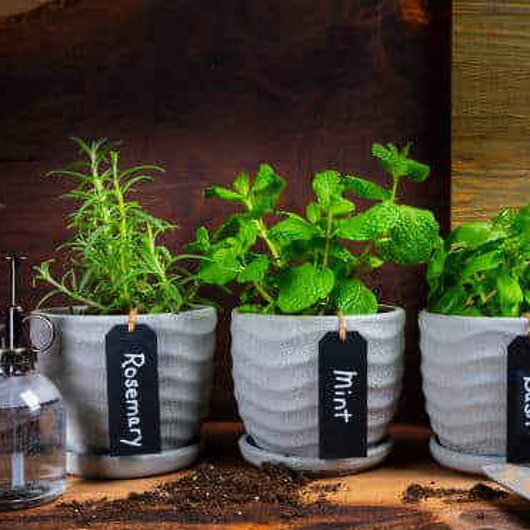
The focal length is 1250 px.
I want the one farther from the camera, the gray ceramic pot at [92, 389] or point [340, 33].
point [340, 33]

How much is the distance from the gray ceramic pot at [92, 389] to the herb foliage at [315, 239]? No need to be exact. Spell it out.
twenty centimetres

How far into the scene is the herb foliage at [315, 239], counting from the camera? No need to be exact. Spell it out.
ninety-six centimetres

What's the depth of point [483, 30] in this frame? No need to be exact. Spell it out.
one hundred nine centimetres

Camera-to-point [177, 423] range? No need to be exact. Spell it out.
ninety-six centimetres

